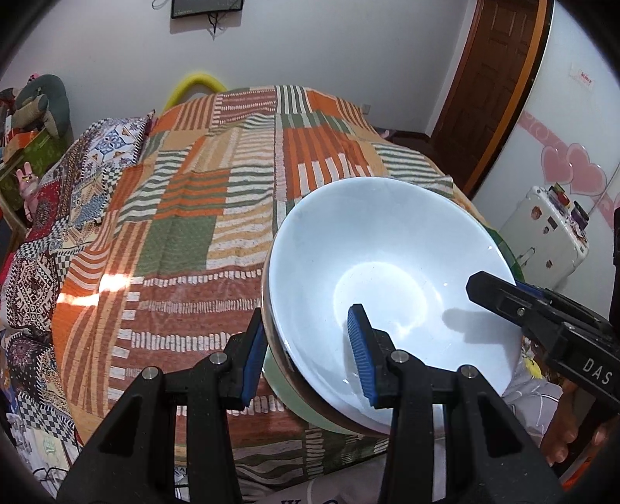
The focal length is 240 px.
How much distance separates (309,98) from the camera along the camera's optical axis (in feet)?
2.156

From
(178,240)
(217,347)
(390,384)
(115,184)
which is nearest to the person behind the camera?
(390,384)

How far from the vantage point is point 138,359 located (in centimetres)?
17.7

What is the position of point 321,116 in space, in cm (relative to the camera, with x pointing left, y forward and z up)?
(-2.8, 56.1, 35.5)

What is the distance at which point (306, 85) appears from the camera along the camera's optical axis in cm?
134.8

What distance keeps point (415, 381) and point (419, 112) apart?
2466 millimetres

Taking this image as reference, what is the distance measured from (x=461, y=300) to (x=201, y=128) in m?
0.710

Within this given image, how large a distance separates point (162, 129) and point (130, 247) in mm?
478

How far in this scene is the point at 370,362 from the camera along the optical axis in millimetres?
75

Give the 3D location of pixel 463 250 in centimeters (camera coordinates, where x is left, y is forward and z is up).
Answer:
(-10.7, 14.2, 0.0)

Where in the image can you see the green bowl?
[283,384]

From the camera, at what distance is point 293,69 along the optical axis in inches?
47.68

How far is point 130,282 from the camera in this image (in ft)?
0.763

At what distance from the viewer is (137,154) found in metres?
0.508

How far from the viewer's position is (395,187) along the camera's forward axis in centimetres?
14.6

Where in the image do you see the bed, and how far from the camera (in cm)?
(186,217), 30.8 cm

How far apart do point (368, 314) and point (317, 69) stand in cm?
168.4

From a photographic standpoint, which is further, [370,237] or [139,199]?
[139,199]
